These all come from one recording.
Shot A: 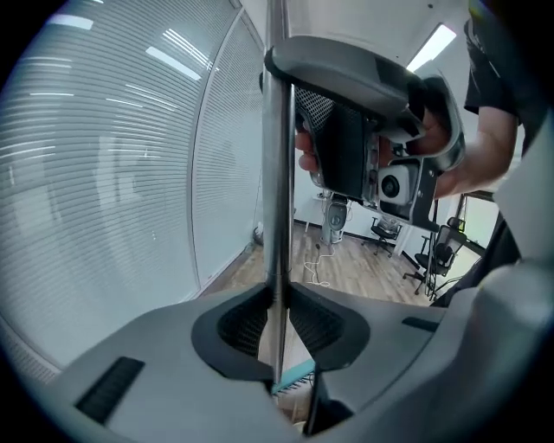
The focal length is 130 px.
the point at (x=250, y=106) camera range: 3.1 feet
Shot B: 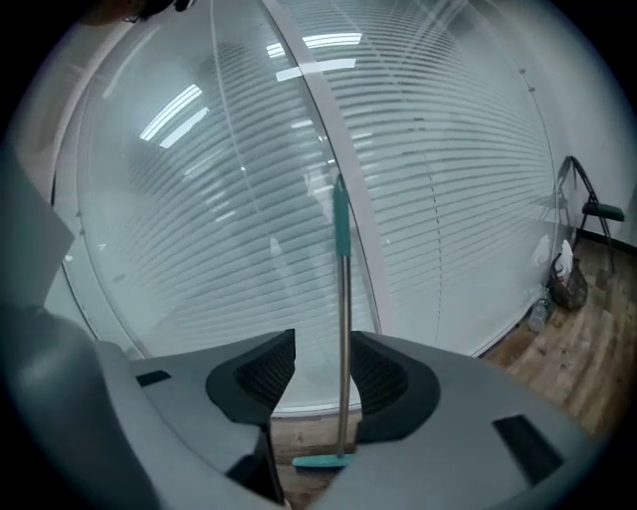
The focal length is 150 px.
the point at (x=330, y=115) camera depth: 0.6 feet
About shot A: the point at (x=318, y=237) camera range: 7.9 feet
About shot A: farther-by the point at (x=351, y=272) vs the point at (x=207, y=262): 1.8 feet
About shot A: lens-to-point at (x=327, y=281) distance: 4.3 feet
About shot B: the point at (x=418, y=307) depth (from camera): 0.9 feet
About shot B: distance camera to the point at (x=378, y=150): 0.7 feet
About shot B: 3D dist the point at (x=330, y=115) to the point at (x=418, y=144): 0.5 feet
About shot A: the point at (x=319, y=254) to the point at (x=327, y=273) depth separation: 1.3 feet
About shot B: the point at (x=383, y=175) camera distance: 0.7 feet
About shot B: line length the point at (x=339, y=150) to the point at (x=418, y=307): 1.1 feet
